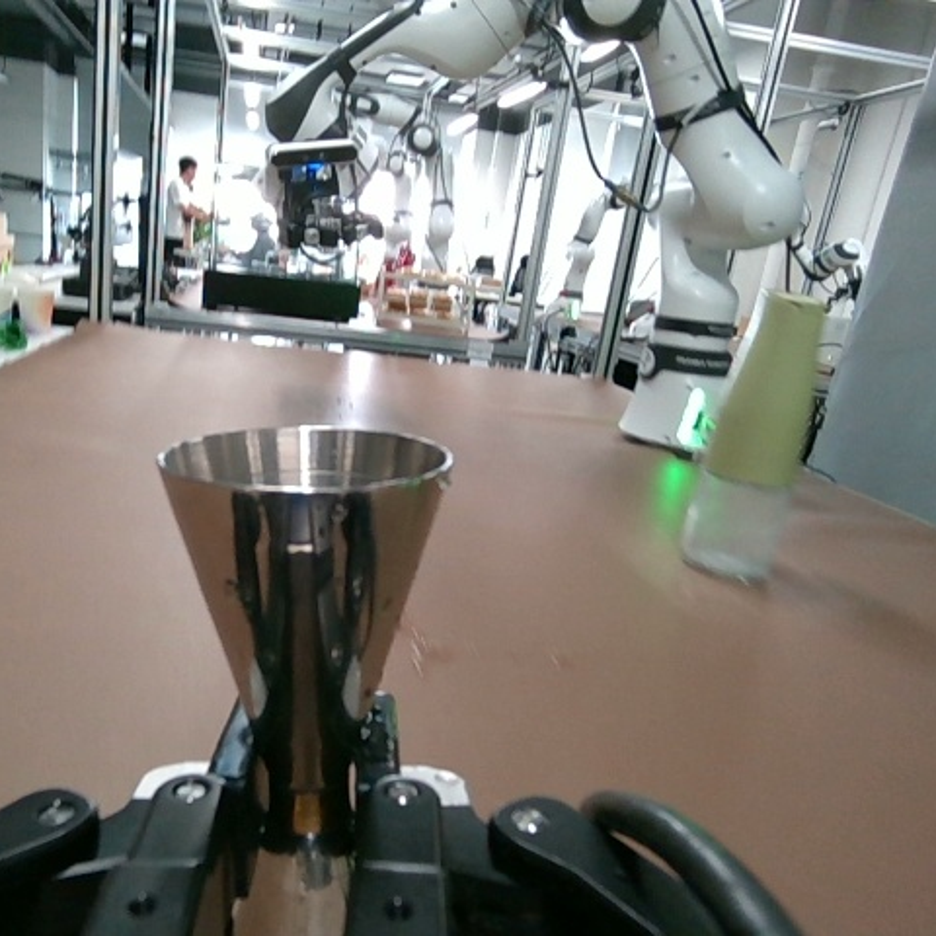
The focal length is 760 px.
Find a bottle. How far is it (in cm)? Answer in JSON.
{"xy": [751, 467], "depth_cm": 60.6}
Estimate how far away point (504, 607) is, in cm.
53.4
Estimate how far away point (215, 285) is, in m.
2.248
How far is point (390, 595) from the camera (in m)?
0.121
